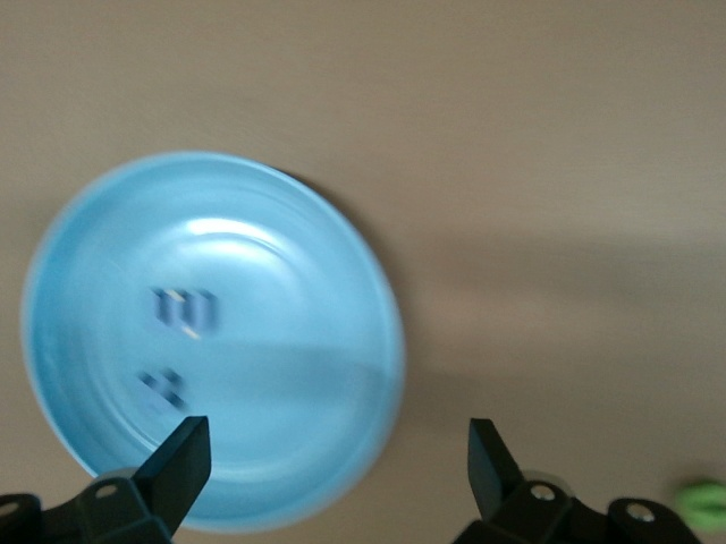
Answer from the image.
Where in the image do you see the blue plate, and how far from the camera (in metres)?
column 285, row 285, 0.24 m

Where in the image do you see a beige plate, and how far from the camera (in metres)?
not in view

